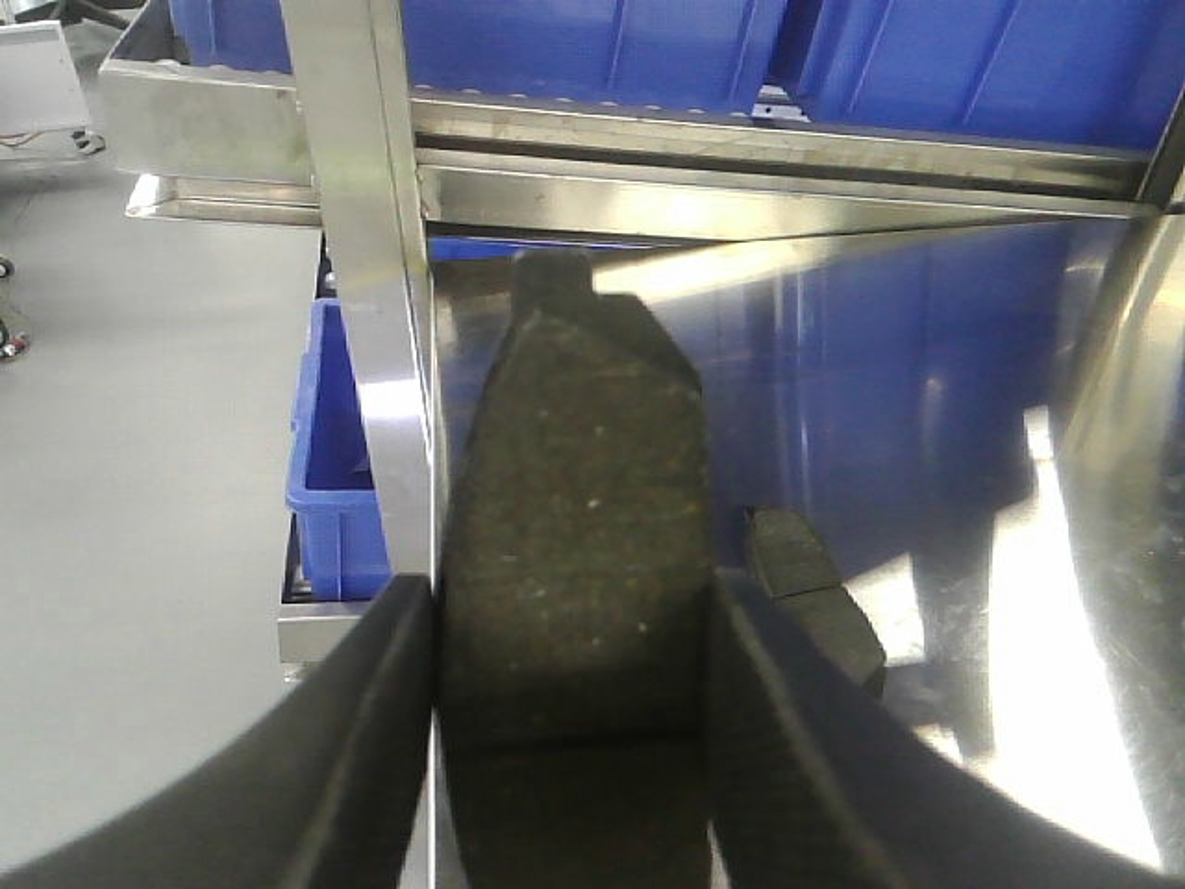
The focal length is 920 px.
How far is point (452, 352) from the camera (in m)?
0.55
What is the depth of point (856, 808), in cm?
6.8
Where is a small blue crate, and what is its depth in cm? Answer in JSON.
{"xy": [330, 436], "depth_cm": 98.1}
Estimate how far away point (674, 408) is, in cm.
11.2
